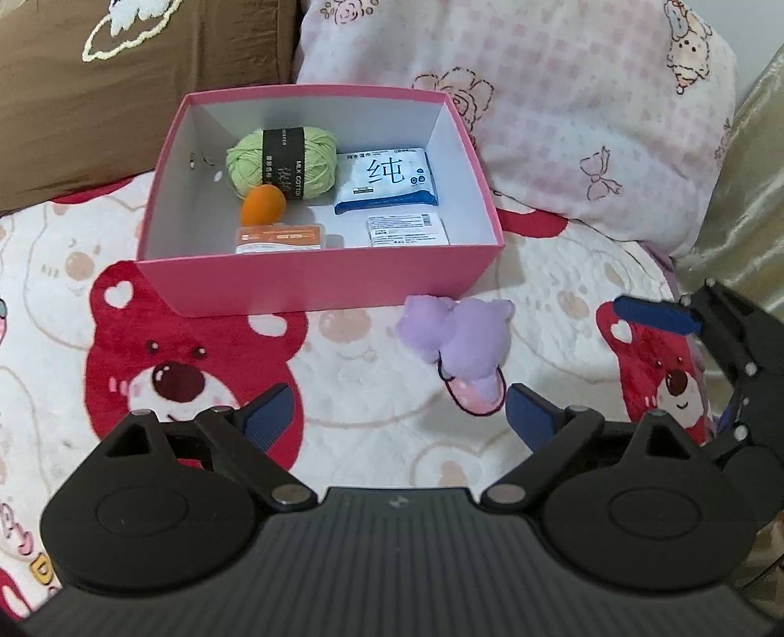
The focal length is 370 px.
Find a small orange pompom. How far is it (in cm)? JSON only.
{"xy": [265, 202], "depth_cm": 31.6}
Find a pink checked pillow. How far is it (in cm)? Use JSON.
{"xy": [594, 109], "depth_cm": 35.0}
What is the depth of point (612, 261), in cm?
43.4
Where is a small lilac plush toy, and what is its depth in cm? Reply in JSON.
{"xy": [466, 334], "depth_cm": 31.6}
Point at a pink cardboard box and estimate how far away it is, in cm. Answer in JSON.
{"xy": [216, 118], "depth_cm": 31.6}
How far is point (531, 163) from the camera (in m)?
0.40
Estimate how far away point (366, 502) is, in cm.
5.7
